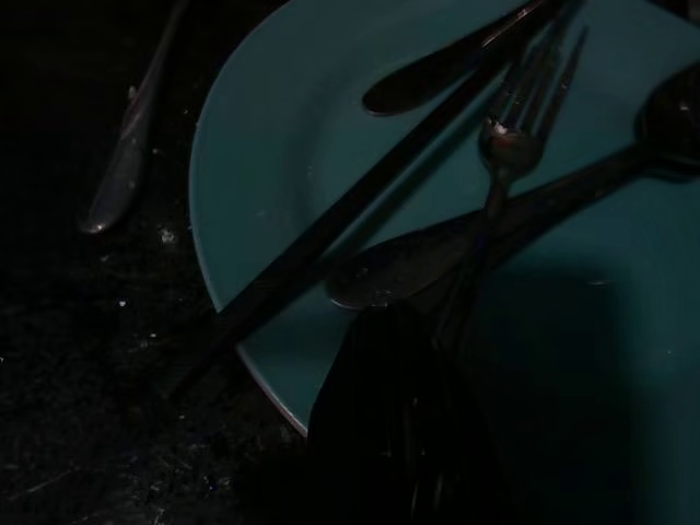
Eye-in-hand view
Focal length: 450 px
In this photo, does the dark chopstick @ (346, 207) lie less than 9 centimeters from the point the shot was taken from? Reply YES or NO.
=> NO.
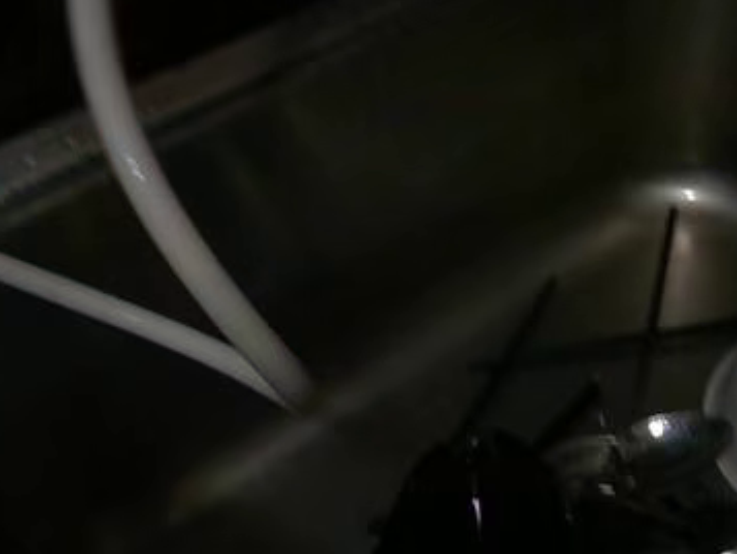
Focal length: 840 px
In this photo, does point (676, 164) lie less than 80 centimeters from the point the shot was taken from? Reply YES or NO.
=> YES.
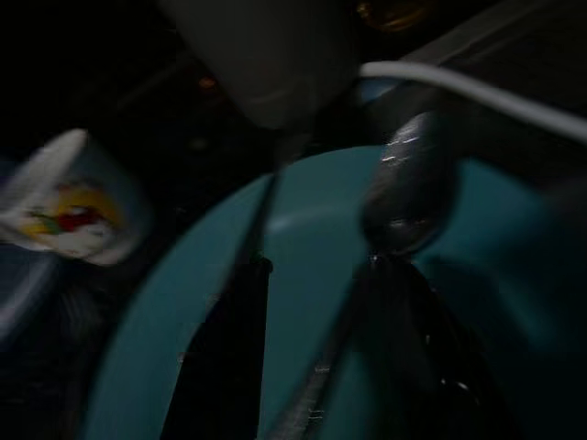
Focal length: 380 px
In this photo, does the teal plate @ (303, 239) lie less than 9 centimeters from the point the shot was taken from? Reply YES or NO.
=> NO.
